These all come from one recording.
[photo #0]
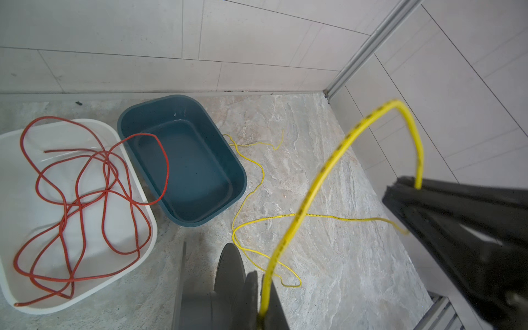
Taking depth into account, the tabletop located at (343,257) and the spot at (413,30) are twenty-four inches apart.
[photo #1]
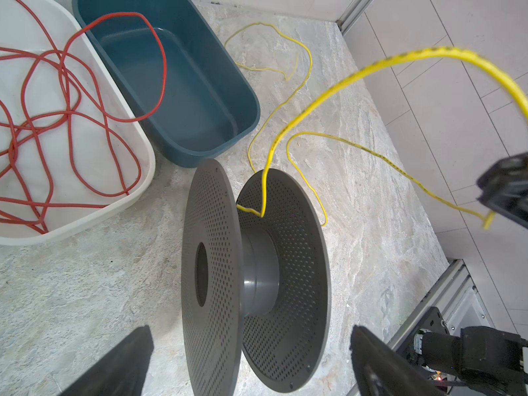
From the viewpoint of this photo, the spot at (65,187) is ten inches away.
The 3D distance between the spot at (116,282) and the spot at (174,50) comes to fourteen inches.
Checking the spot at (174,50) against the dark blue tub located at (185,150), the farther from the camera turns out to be the spot at (174,50).
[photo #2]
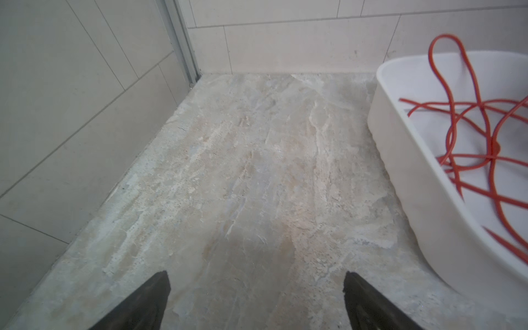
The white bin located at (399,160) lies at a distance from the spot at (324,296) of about five inches.
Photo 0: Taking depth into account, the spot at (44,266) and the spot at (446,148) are thirty-four inches apart.
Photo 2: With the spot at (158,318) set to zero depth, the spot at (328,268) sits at three inches.
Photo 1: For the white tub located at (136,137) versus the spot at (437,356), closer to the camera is the white tub located at (136,137).
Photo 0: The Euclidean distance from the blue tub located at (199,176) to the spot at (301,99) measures seventeen inches.
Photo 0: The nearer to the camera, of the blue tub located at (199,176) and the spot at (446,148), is the blue tub located at (199,176).
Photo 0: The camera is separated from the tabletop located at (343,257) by eighteen inches.
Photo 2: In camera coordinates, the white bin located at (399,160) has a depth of six inches.
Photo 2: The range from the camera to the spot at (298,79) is fourteen inches.
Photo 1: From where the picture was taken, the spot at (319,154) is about nineteen inches away.
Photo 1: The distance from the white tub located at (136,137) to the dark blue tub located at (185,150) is two inches.
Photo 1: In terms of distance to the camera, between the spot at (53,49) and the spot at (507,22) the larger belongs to the spot at (507,22).
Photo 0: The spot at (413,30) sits twenty inches from the camera.
